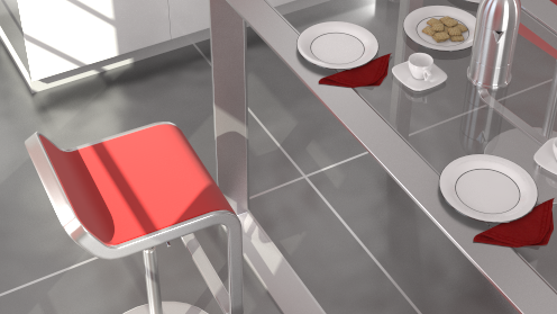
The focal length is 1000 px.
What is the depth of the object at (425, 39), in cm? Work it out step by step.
Endpoints: (403, 24), (474, 30)
Real size ≈ 19.3 cm
Size in the image = √((474 - 403)² + (30 - 24)²) = 71 px
Distance from the camera = focal length · real size / size in the image = 1000 · 19.3 / 71 = 271.8 cm
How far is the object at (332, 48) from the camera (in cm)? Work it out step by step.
Endpoints: (297, 45), (378, 45)
Real size ≈ 21.3 cm
Size in the image = 378 - 297 = 81 px
Distance from the camera = focal length · real size / size in the image = 1000 · 21.3 / 81 = 263.0 cm
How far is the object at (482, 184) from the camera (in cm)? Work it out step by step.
Endpoints: (439, 178), (536, 198)
Real size ≈ 21.8 cm
Size in the image = √((536 - 439)² + (198 - 178)²) = 99 px
Distance from the camera = focal length · real size / size in the image = 1000 · 21.8 / 99 = 220.2 cm
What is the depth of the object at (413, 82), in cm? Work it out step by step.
Endpoints: (391, 72), (447, 76)
Real size ≈ 14.3 cm
Size in the image = √((447 - 391)² + (76 - 72)²) = 56 px
Distance from the camera = focal length · real size / size in the image = 1000 · 14.3 / 56 = 255.4 cm
